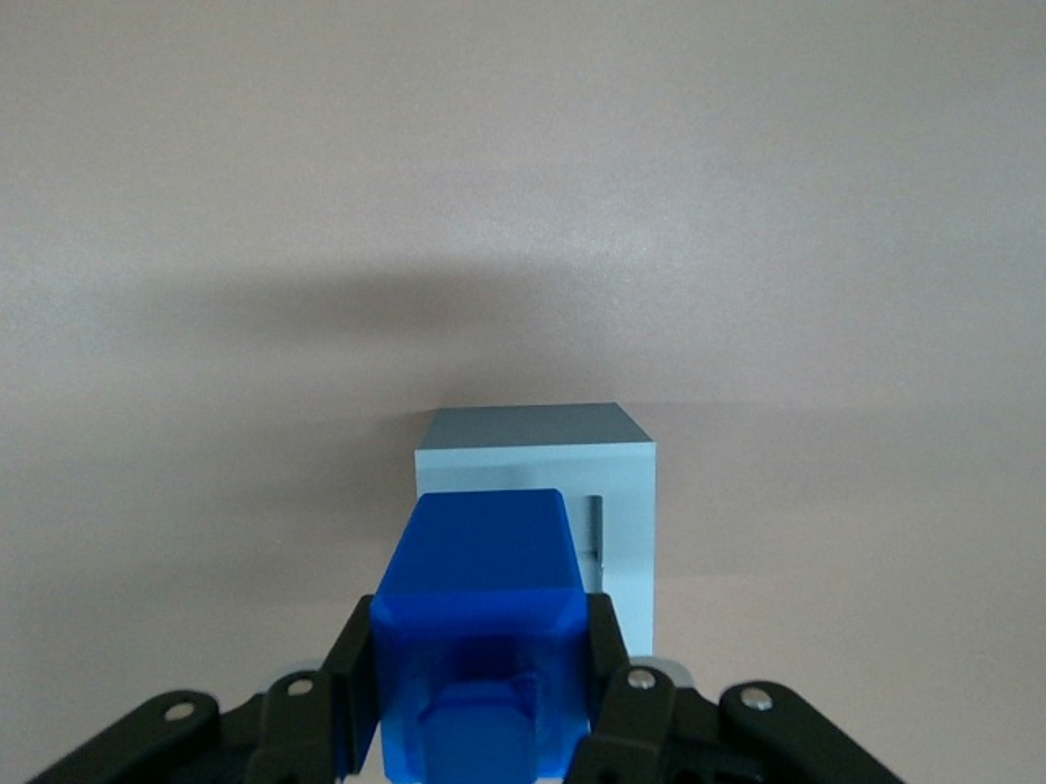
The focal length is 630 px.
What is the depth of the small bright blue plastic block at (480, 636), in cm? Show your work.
Actual span ≈ 4.3 cm
Opposite edges: (375, 638), (586, 636)
Span in pixels = √((586 − 375)² + (638 − 636)²) = 211 px
Distance from the camera = focal length × actual span ÷ span in pixels = 630 × 4.3 ÷ 211 = 12.8 cm
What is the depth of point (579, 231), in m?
0.30
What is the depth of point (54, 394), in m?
0.30
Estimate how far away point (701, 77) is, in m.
0.29
